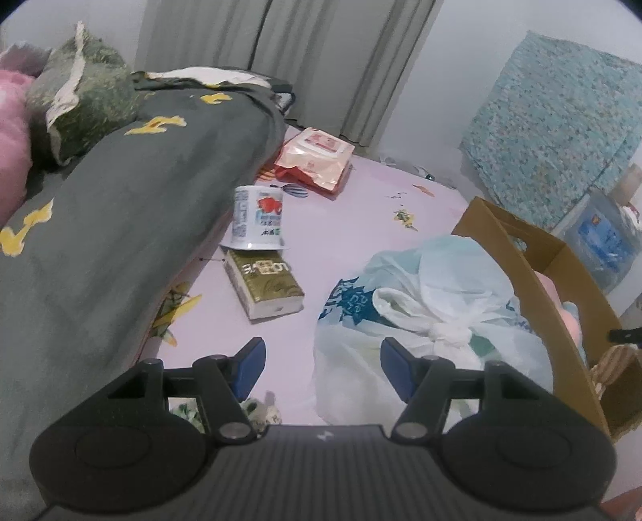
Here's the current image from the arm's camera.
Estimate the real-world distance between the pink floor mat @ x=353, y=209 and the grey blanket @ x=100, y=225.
Close to 14.2 in.
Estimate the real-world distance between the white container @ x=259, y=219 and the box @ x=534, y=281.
Close to 11.4 in.
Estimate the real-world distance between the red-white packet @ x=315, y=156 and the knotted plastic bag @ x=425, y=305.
Close to 12.3 in.
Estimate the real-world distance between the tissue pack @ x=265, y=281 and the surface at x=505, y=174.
Close to 62.9 in.
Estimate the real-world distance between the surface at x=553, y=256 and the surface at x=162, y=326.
Close to 24.9 in.
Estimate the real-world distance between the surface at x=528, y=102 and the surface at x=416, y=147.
Close to 36.1 in.
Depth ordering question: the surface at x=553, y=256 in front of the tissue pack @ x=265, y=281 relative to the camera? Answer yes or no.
no
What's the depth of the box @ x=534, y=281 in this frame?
10.2 in.
